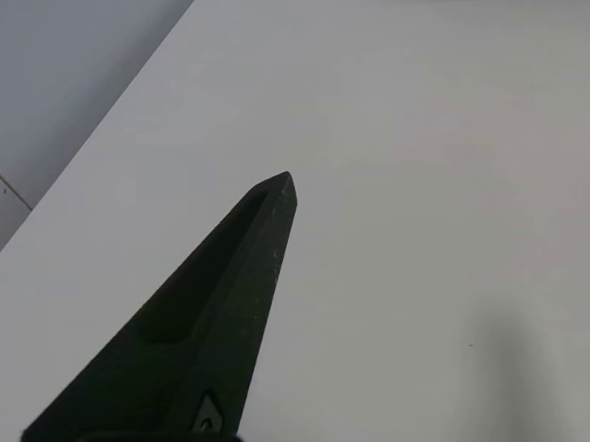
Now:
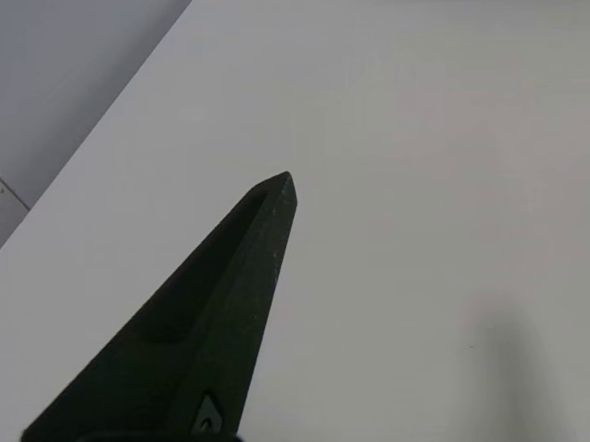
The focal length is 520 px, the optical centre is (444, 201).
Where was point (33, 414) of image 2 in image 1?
[33, 414]
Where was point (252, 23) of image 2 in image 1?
[253, 24]
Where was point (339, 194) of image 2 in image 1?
[340, 194]
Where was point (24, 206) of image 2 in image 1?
[27, 207]
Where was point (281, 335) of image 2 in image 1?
[282, 334]
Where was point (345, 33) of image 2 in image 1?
[345, 34]
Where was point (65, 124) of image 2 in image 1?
[67, 125]
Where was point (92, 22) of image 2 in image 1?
[93, 24]
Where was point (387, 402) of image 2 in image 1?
[387, 400]
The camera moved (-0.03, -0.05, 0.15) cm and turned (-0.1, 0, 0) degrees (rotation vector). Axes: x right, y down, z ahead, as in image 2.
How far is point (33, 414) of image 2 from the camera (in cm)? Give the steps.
Match in image 1: (33, 414)
Lens distortion: too large to triangulate
Estimated depth ≈ 19.2 cm
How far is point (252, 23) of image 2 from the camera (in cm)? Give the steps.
Match in image 1: (253, 24)
Lens distortion: small
Corrected for the turn = (253, 24) rotated by (0.1, 0, 0) degrees = (253, 23)
Disparity in x = 253 − 252 = 1 px, too small to triangulate
Estimated depth ≈ 41.0 cm
